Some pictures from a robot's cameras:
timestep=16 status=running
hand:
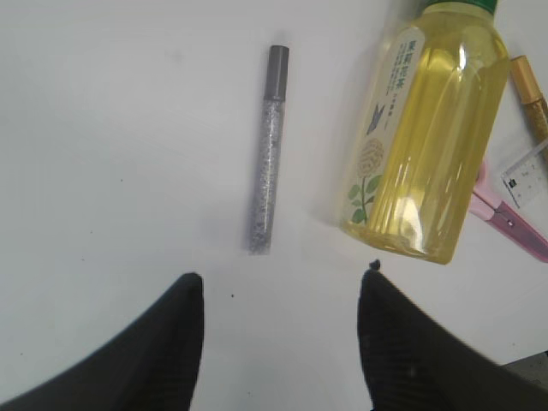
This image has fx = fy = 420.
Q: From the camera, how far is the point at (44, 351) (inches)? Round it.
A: approximately 10 in
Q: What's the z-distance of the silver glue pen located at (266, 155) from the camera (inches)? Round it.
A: approximately 10 in
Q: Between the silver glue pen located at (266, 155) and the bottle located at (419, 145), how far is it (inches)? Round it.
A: approximately 3 in
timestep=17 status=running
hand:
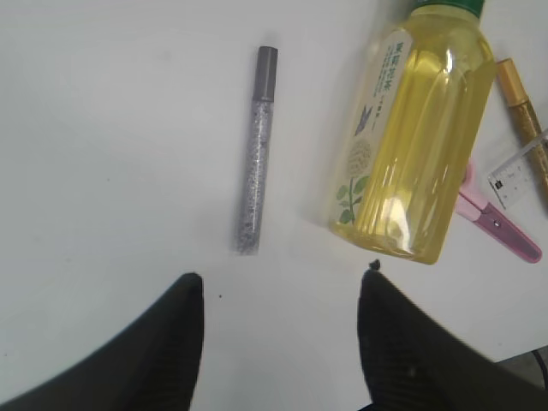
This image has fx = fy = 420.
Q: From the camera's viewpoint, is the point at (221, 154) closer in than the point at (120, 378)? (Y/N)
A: N
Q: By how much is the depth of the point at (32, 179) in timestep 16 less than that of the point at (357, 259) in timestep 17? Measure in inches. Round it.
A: 2 in
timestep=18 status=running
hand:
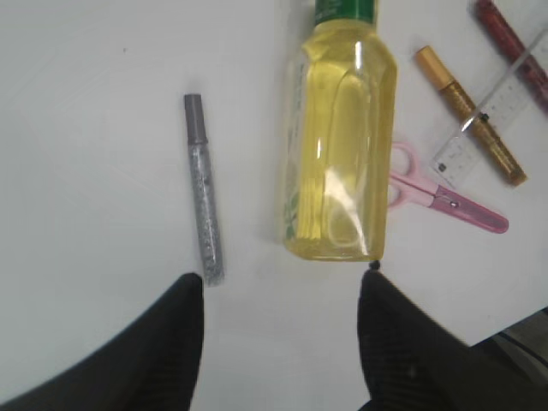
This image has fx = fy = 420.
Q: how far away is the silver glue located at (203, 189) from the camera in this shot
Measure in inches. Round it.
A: approximately 11 in
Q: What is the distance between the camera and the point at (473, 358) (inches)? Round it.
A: approximately 3 in
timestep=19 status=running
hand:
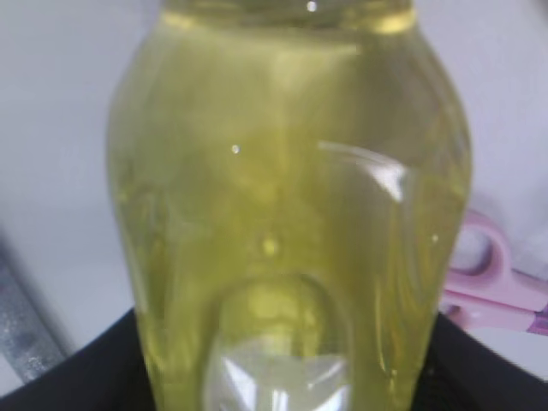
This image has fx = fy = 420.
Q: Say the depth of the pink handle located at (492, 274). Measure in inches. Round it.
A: approximately 5 in
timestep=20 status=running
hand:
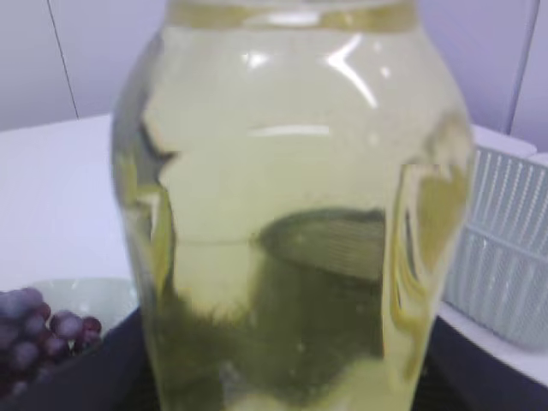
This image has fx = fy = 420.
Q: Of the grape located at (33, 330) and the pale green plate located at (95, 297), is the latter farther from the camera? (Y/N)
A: Y
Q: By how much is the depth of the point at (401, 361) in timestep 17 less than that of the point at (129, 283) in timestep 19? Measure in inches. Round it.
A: 2 in
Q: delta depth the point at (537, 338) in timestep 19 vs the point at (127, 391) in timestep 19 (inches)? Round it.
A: approximately 3 in
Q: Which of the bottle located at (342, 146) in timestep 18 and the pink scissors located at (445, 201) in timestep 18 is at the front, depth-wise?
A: the bottle
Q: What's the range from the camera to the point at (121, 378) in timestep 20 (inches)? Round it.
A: approximately 3 in
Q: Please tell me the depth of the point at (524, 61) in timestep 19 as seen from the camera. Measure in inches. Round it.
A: approximately 4 in
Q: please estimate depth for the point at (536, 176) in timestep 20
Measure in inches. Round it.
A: approximately 17 in
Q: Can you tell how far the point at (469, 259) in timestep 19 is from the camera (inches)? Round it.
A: approximately 5 in
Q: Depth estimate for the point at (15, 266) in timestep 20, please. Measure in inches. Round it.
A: approximately 17 in
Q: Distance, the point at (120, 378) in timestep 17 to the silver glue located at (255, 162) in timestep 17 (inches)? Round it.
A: approximately 8 in
